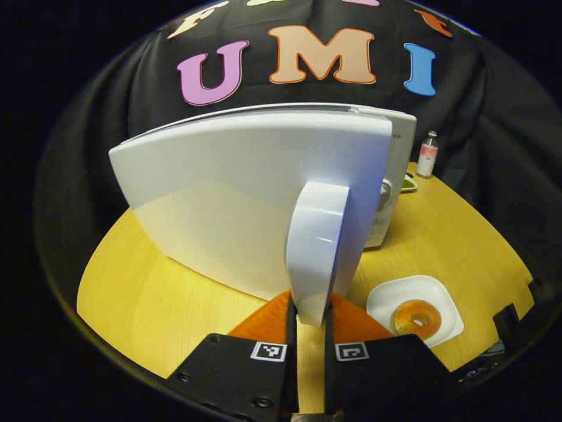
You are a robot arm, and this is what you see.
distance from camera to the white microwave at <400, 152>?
6.7 inches

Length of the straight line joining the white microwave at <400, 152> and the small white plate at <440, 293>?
9.2 inches

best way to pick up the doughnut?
Grip it lightly around the sides so it doesn't get squashed.

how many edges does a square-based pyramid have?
A square-based pyramid has eight edges.

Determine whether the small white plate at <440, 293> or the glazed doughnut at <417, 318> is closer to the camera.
the glazed doughnut

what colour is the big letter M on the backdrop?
The letter M is orange.

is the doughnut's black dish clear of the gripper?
The dish is white, not black.

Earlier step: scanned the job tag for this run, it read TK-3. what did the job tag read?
TK-3

